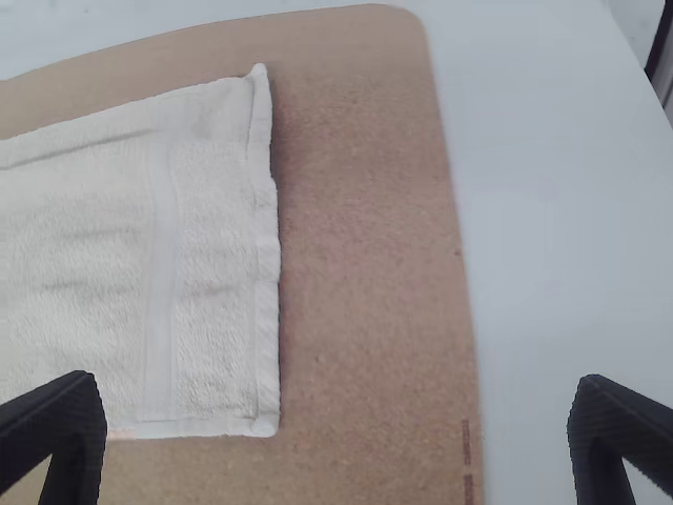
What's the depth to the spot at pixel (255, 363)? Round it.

~31 cm.

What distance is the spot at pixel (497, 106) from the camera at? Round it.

~37 cm.

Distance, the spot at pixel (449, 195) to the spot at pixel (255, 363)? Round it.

~15 cm.

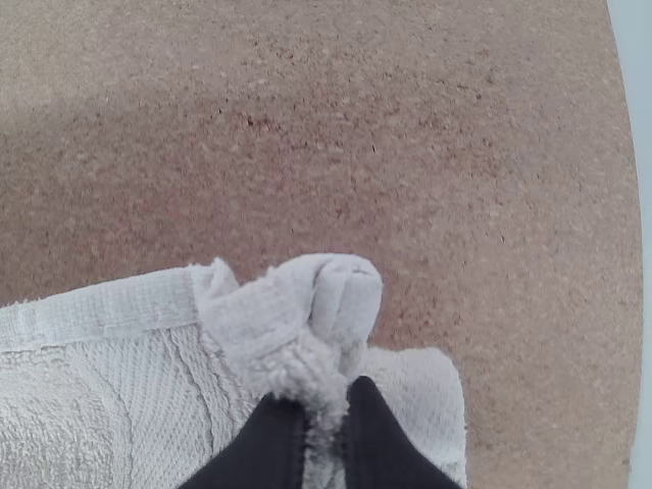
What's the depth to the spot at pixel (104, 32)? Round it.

~16 cm.

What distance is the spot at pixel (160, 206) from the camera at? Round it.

~15 cm.

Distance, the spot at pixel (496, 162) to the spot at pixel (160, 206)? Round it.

~10 cm.

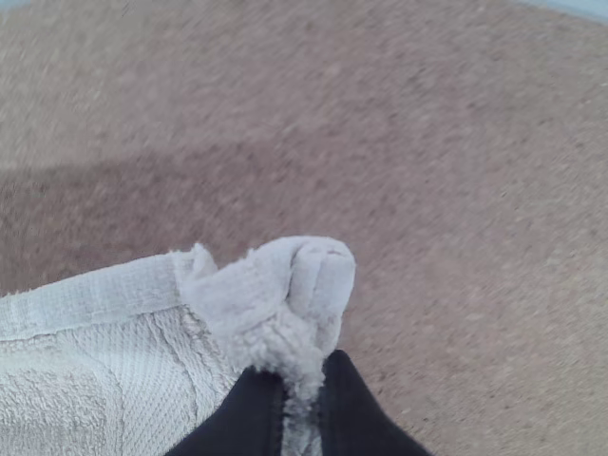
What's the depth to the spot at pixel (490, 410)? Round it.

~12 cm.

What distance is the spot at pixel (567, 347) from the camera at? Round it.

~12 cm.

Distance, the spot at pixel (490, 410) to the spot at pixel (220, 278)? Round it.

~8 cm.

